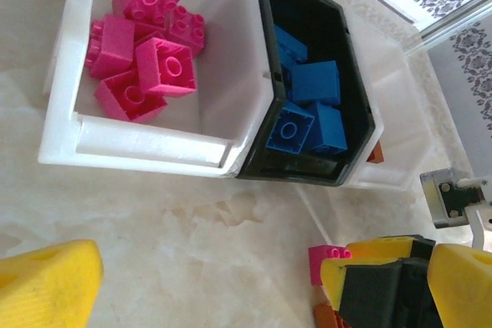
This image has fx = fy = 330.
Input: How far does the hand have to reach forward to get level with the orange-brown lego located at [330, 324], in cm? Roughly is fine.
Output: 10 centimeters.
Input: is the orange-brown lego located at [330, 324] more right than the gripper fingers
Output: yes
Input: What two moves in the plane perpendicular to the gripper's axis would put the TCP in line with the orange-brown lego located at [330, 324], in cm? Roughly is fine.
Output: The gripper should go 5 centimeters right and 17 centimeters down.
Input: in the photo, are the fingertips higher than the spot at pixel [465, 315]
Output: Yes.
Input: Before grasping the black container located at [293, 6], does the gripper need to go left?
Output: no
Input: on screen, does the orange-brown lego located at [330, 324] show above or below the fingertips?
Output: The orange-brown lego located at [330, 324] appears below the fingertips in the photo.
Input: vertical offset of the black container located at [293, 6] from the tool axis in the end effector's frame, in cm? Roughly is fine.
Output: The up/down offset of the black container located at [293, 6] from the tool axis, in the gripper frame, is 5 centimeters up.
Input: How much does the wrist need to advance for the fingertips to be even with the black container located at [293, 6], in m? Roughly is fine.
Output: Something like 0.27 meters.
